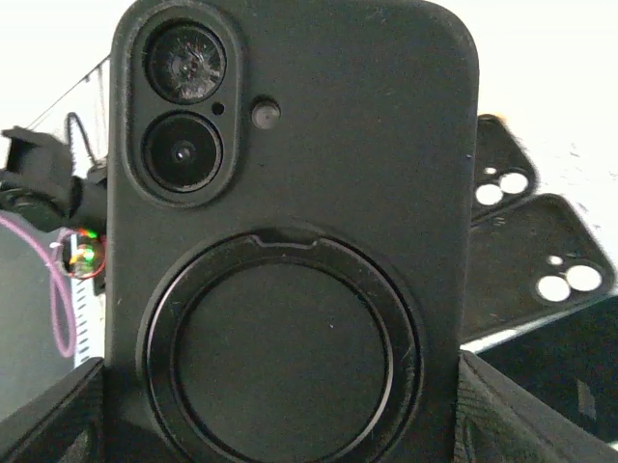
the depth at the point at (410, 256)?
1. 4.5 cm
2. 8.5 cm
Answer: 2. 8.5 cm
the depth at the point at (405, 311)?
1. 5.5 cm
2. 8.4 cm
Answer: 2. 8.4 cm
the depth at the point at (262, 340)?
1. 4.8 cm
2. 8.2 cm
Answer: 2. 8.2 cm
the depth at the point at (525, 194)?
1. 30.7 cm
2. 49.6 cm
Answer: 1. 30.7 cm
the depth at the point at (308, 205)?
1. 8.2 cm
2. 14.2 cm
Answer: 1. 8.2 cm
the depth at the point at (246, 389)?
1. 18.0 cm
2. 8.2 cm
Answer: 2. 8.2 cm
